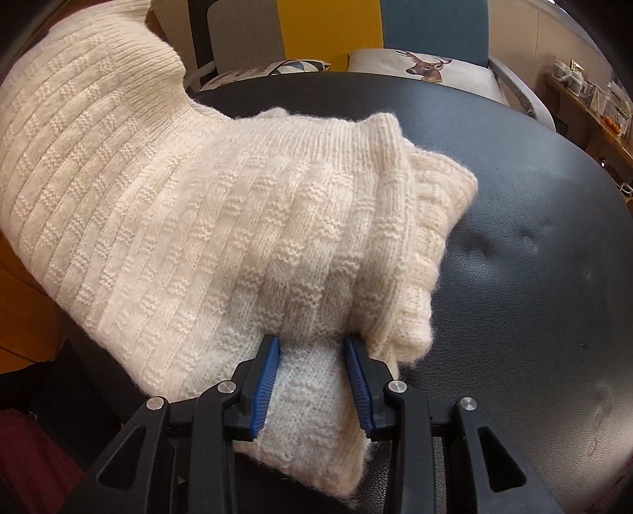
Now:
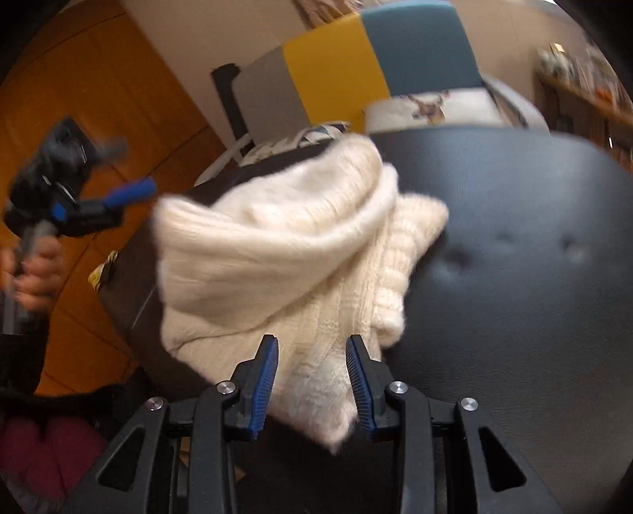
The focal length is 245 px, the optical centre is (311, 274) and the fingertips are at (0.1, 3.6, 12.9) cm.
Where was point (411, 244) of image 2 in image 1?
[446, 222]
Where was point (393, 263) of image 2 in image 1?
[424, 246]
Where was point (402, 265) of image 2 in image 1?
[437, 250]
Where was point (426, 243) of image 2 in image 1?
[458, 218]
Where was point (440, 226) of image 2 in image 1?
[470, 201]
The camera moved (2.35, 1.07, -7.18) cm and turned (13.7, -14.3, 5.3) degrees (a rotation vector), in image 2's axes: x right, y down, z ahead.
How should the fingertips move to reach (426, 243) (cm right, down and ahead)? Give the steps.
Match in image 1: (458, 218)
Lens distortion: too large to triangulate
Estimated depth: about 17.5 cm
Right of the camera: about 8.9 cm
Down from the camera: about -2.4 cm
Offset = (right, down, depth) - fingertips = (8.9, -2.4, 17.5) - (0.1, 3.6, 12.9) = (8.8, -6.0, 4.6) cm
Between the fingers? no
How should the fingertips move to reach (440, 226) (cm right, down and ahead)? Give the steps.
Match in image 1: (470, 201)
Lens distortion: too large to triangulate
Estimated depth: about 17.9 cm
Right of the camera: about 10.7 cm
Down from the camera: about -4.0 cm
Offset = (right, down, depth) - fingertips = (10.7, -4.0, 17.9) - (0.1, 3.6, 12.9) = (10.6, -7.6, 5.0) cm
Between the fingers? no
